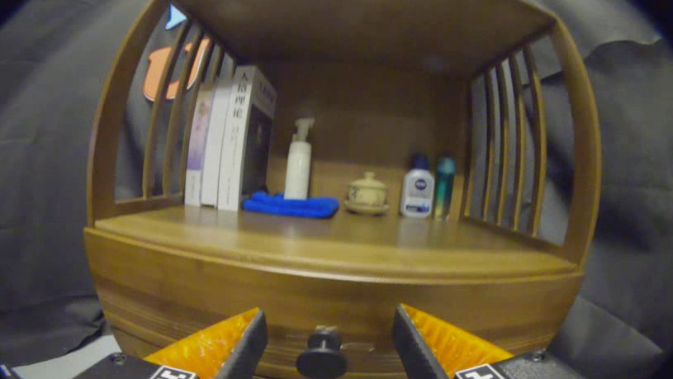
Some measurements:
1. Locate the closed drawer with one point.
<324, 310>
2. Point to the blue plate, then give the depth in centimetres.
No blue plate in view, so I can't say.
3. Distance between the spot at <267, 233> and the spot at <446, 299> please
About 20.0 centimeters.
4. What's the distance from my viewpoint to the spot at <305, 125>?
About 55.1 centimeters.
